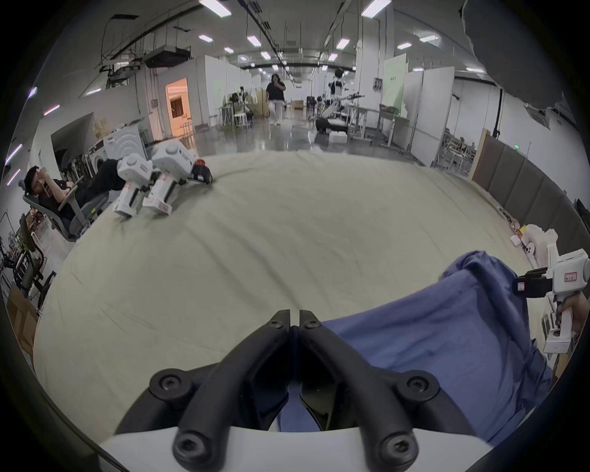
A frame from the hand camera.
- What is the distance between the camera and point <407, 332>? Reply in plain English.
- The z-distance from the camera to point <407, 332> is 154 mm.
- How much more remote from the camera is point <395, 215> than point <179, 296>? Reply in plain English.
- Along the optical axis, point <395, 215> is offset behind point <179, 296> by 160 mm.
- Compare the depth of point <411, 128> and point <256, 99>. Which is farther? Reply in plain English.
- Of point <411, 128> and point <256, 99>, the more remote from the camera is point <256, 99>.
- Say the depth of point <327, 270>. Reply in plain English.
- The camera sees point <327, 270> at a depth of 266 mm.
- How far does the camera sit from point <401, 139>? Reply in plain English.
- The z-distance from the camera to point <401, 139> is 2853 mm.
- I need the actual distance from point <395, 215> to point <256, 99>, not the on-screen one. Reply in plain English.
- A straight line from point <395, 215> to point <256, 99> would be 7145 mm long.
